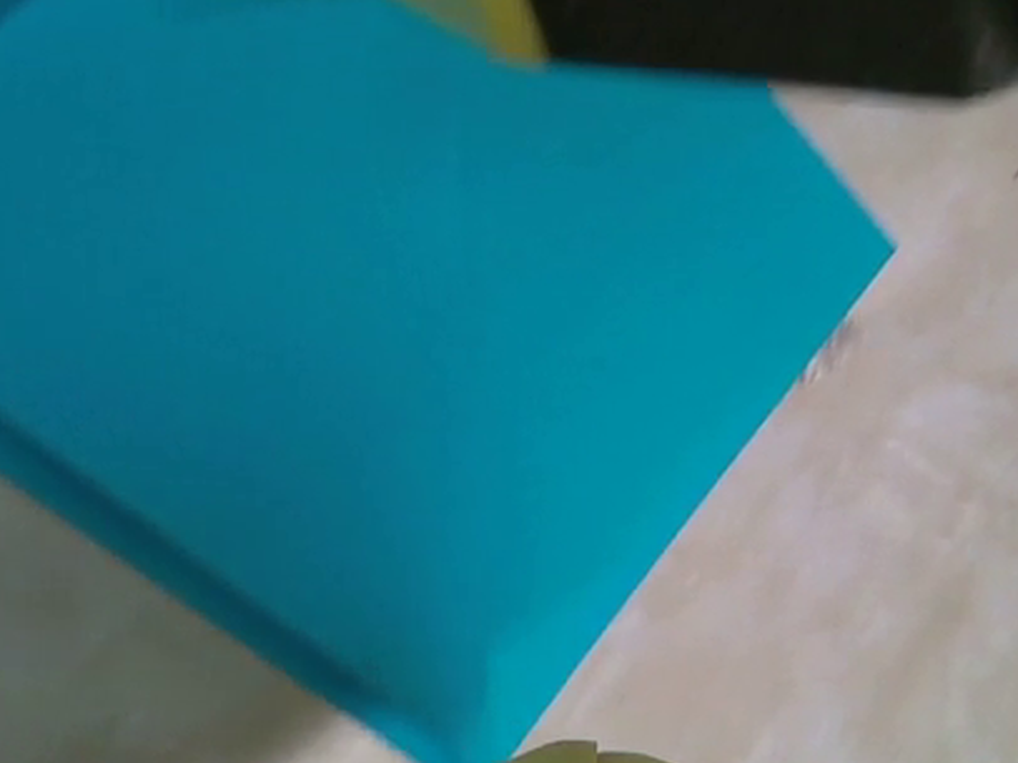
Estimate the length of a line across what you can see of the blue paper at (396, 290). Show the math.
Actual size ≈ 9.7 cm
Endpoints: (10, 17), (695, 502)
Size in the image = √((695 - 10)² + (502 - 17)²) = 839 px
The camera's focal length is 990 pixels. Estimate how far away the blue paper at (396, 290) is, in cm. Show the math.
Depth = focal length · actual size / size in the image = 990 · 9.7 / 839 = 11.4 cm
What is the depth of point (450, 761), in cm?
12.5
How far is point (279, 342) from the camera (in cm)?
10.8
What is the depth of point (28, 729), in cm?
10.0
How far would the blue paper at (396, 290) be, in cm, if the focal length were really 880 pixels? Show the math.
Depth = focal length · actual size / size in the image = 880 · 9.7 / 839 = 10.2 cm
